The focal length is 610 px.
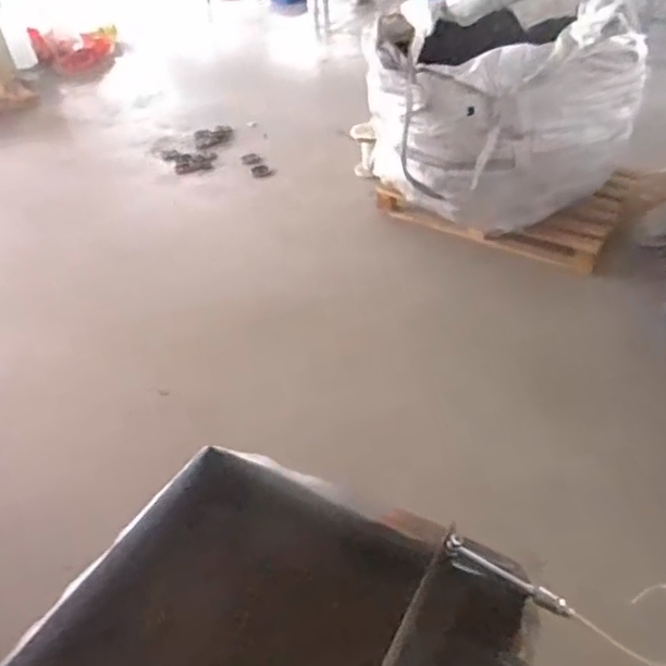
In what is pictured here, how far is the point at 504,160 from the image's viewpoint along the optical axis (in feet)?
7.63

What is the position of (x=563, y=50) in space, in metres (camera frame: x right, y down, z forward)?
(0.775, -0.951, 2.062)

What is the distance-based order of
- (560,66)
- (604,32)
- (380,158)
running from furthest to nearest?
(380,158)
(604,32)
(560,66)

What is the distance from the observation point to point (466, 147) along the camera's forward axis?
2.30 metres

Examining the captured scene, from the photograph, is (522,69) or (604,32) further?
(604,32)

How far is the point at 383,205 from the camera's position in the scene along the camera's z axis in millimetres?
2913

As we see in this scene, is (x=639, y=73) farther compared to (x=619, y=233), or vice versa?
(x=619, y=233)

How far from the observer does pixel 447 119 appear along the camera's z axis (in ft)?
7.38

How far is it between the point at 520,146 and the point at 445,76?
1.284 feet

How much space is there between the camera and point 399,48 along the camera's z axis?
2263mm

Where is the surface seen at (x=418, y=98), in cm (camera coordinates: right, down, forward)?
(30.9, -84.9, 221.4)

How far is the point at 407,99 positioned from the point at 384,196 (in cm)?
67.6

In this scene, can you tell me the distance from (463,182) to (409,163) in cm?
22.5

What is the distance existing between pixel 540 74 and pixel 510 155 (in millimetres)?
299

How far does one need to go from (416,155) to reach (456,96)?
0.27 m

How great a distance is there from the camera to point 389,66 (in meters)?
2.26

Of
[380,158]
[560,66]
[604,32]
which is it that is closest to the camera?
[560,66]

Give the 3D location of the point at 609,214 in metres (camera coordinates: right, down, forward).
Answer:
(1.161, -0.495, 2.566)

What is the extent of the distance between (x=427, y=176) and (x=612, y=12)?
97.8 cm

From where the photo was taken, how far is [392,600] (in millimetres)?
987

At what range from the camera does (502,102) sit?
220.7 centimetres

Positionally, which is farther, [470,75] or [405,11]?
[405,11]

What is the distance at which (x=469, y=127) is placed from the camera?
7.415 feet
